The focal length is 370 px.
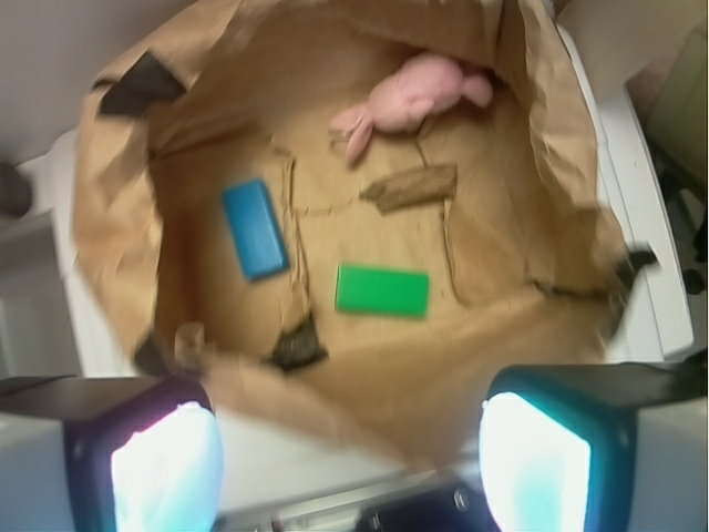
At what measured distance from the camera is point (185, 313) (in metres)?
0.25

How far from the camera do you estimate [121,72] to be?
0.15 m

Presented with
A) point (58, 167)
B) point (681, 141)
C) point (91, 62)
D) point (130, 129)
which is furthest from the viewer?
point (681, 141)

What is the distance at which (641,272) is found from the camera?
0.14 metres

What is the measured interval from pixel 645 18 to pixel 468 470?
1.020 feet

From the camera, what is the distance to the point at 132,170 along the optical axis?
0.15 meters

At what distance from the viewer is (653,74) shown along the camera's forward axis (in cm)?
40.0

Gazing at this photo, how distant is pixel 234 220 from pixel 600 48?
288mm

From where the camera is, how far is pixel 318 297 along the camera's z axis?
0.838ft

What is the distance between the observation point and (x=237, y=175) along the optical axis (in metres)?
0.26

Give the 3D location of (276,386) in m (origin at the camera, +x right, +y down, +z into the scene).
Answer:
(-0.022, 0.042, 0.134)

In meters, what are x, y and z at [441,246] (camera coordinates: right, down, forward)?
(0.074, -0.018, 0.259)

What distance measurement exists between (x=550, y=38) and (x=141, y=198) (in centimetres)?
19.2

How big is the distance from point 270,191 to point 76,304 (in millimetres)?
163

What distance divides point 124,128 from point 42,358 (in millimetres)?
225

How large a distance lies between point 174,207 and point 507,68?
0.23 metres

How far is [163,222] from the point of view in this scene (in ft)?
0.84

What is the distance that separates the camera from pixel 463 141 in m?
0.26

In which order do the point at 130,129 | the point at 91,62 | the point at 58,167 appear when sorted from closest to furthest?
the point at 130,129 → the point at 91,62 → the point at 58,167

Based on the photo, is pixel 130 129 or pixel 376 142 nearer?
pixel 130 129

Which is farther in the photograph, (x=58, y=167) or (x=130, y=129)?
(x=58, y=167)

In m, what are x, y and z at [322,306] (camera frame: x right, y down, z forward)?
(-0.010, 0.024, 0.255)
